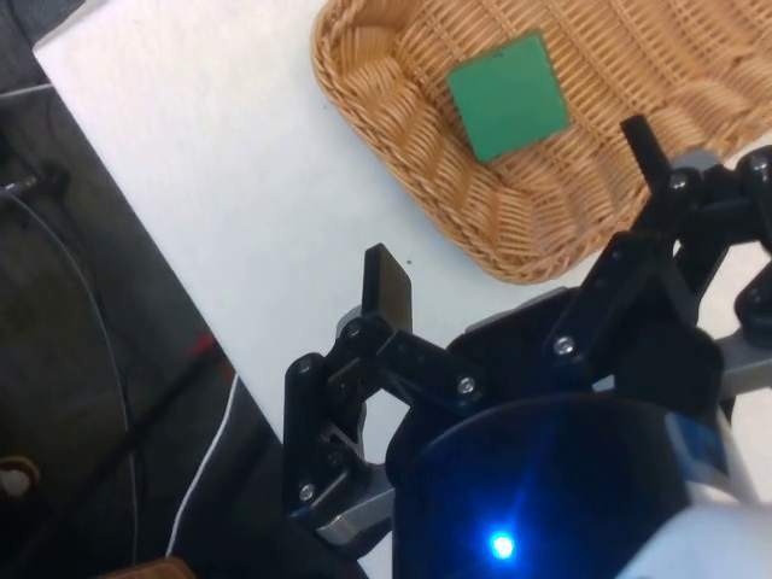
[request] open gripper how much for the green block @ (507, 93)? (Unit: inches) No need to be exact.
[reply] 2 inches
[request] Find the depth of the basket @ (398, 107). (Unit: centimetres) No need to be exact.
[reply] 42 centimetres
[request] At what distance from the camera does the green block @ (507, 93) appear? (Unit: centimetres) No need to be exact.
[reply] 38 centimetres
